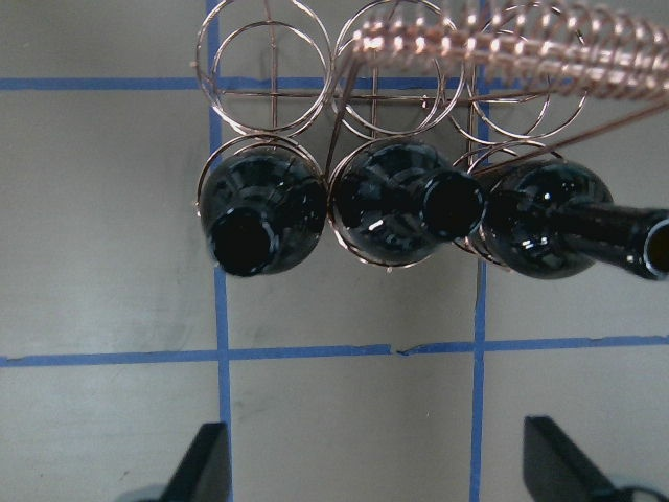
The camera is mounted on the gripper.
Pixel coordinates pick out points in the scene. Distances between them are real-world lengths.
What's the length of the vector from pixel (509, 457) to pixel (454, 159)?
about 29.4 cm
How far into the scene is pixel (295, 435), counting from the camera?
about 45.4 cm
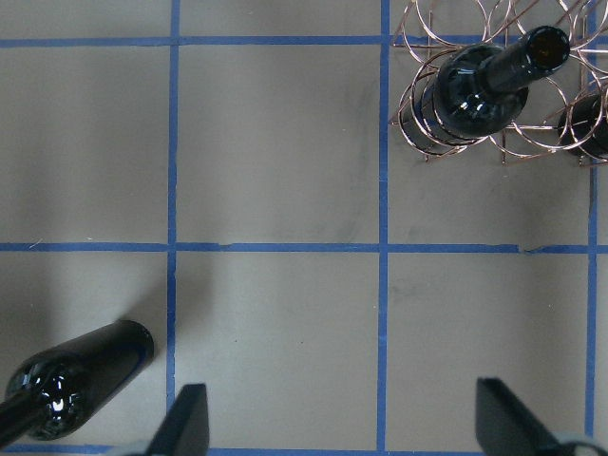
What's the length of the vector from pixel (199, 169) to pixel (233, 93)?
about 9.7 cm
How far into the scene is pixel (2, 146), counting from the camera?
about 51.5 cm
